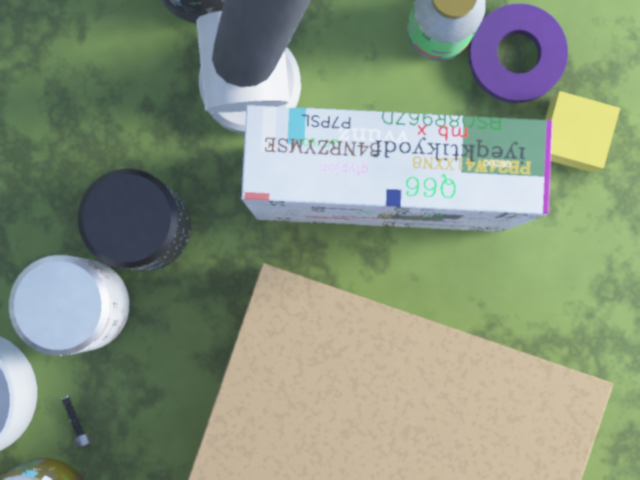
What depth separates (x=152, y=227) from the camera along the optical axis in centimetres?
108.6

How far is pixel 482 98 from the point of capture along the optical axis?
121.1 centimetres

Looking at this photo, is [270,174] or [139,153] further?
[139,153]

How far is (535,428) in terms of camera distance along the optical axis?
1114 mm

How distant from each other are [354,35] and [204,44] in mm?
177

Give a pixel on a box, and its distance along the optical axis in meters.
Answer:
[395, 168], 0.957 meters

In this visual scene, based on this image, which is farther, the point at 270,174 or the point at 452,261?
the point at 452,261

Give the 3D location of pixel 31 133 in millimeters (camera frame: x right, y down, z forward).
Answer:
(-211, -78, 1210)

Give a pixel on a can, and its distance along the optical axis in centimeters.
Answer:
[133,221], 108.6 centimeters

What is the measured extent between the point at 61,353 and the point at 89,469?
0.487ft

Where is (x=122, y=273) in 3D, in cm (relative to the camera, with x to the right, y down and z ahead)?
(-14.4, 2.4, 120.7)

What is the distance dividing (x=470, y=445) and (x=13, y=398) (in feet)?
1.015

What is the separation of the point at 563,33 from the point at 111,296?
0.377m

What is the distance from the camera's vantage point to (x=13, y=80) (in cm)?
121.2

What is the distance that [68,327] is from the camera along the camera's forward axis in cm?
108.4

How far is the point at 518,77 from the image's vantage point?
3.914ft

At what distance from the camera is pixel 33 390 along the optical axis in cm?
119.0

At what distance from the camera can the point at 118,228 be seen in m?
1.086
